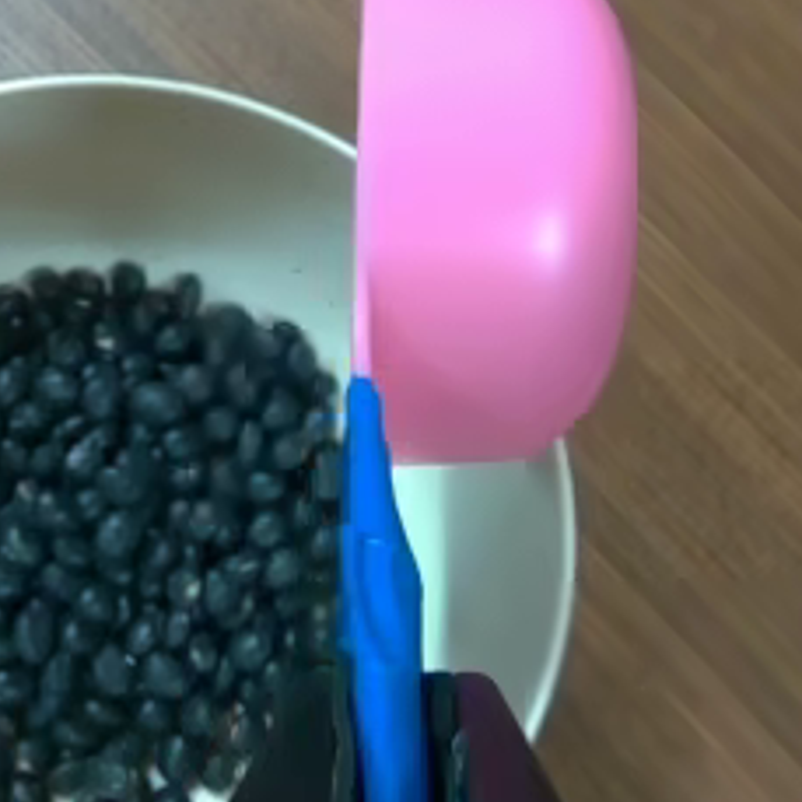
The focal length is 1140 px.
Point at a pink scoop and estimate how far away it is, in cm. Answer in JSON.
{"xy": [495, 68], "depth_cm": 12.2}
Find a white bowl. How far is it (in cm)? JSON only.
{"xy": [12, 176], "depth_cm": 23.3}
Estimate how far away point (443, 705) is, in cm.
8.4
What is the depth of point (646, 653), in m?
0.311
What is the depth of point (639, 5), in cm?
39.2
